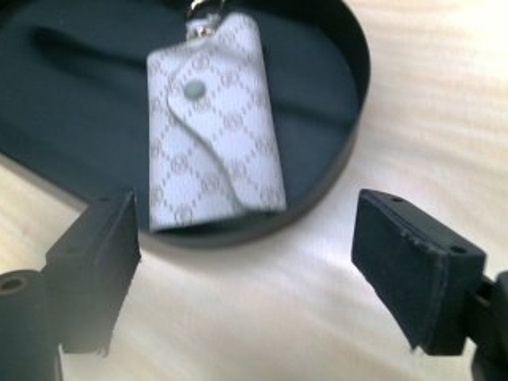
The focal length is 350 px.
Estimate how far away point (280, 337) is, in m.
0.145
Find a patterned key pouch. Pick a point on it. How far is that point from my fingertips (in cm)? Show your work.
Where the fingertips would meet: pixel (242, 210), depth ~ 11.2 cm
Patterned key pouch: pixel (213, 126), depth ~ 15.5 cm
Ahead = object depth - fingertip depth = 15.5 - 11.2 = 4.3 cm
Right of the fingertips ~ -1.0 cm
Down from the fingertips ~ -3.5 cm
Distance = sqrt(ahead**2 + right**2 + down**2) = sqrt(4.3**2 + (-1.0)**2 + (-3.5)**2) = 5.6 cm
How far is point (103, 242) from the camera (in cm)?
7.4
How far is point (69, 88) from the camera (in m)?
0.225
